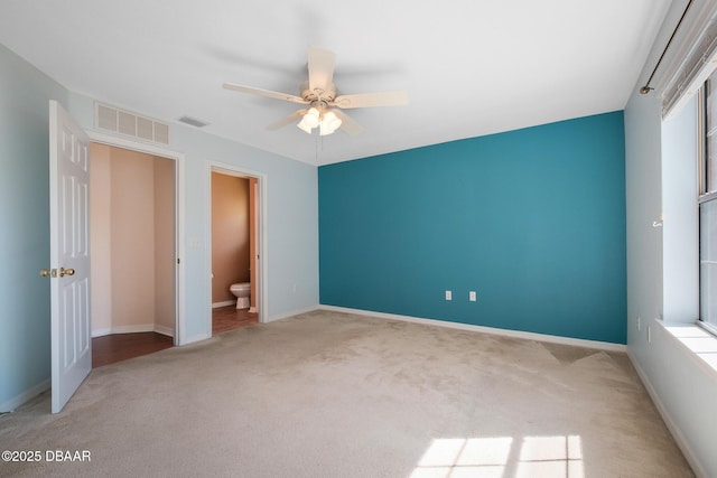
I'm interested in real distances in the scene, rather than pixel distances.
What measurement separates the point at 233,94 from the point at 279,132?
1.01m

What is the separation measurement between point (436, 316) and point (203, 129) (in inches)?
143

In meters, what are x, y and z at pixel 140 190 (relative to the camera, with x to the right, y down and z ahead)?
(-2.82, -0.62, 4.15)

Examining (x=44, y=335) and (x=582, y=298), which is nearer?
(x=44, y=335)

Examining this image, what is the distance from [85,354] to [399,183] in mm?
3826

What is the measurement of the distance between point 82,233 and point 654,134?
428cm

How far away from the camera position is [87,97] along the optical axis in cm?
282

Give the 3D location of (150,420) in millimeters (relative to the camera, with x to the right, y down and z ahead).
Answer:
(-1279, 1117, 1975)

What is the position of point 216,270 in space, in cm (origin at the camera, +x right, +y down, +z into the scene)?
(-248, 55, 562)

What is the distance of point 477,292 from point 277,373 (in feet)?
8.25

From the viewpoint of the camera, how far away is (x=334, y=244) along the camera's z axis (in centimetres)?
520

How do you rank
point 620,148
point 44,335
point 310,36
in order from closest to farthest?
point 310,36, point 44,335, point 620,148

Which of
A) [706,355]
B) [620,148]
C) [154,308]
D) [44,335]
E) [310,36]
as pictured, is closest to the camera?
[706,355]

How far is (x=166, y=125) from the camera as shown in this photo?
3.35 meters

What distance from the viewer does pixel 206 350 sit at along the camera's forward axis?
3266 millimetres

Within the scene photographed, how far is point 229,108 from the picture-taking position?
10.1ft

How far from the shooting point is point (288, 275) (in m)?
4.80

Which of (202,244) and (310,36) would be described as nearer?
(310,36)

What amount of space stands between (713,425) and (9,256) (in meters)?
3.97

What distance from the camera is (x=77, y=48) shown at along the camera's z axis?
2.14 m

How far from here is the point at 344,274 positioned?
5086 millimetres

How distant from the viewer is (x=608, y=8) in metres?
1.76

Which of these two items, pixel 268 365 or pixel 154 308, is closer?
pixel 268 365
